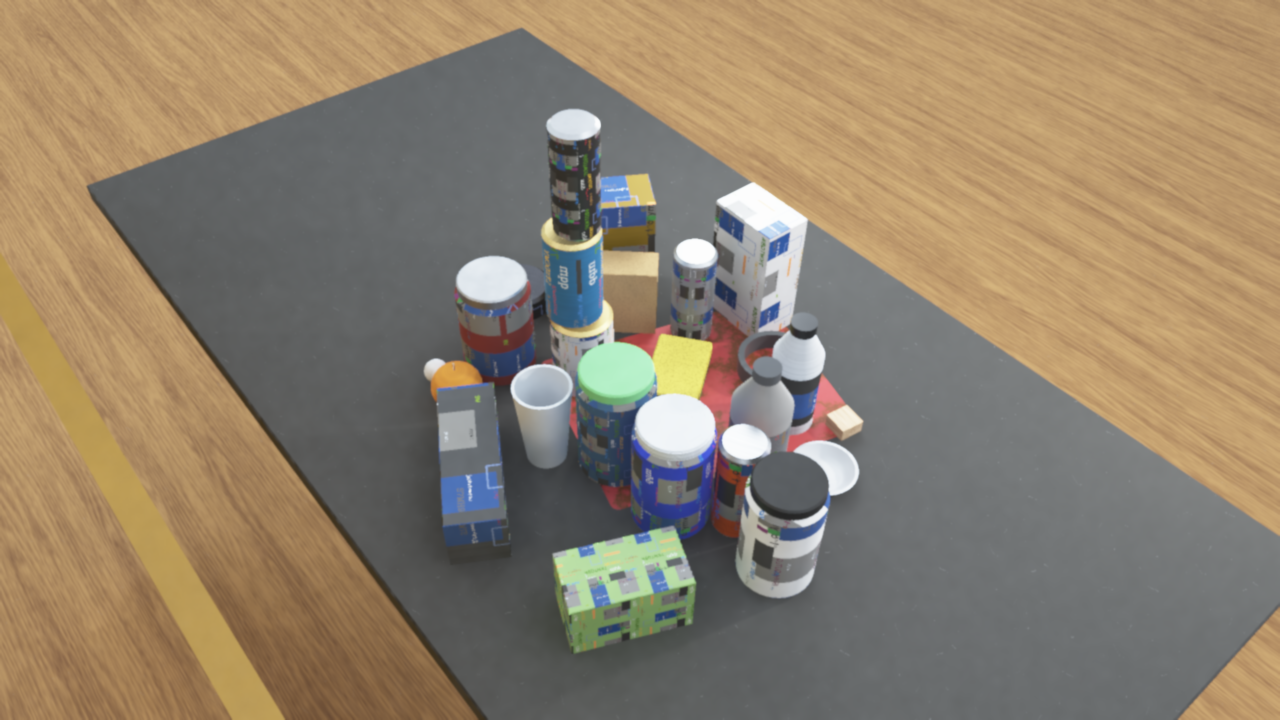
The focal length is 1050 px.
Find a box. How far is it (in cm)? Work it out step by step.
Location: (757, 259)
Edges: (751, 334), (763, 190)
Span in the image = √((763 - 751)² + (334 - 190)²) = 144 px
True span ≈ 18.4 cm
Depth = focal length · true span / span in the image = 1050 · 18.4 / 144 = 134.2 cm
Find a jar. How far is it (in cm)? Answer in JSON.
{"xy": [611, 409], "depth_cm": 108.2}
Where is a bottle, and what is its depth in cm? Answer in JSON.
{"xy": [801, 367], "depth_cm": 115.7}
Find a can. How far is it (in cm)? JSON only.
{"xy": [735, 474], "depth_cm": 105.1}
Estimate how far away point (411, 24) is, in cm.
368.2
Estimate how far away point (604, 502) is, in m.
1.16
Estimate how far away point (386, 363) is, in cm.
131.1
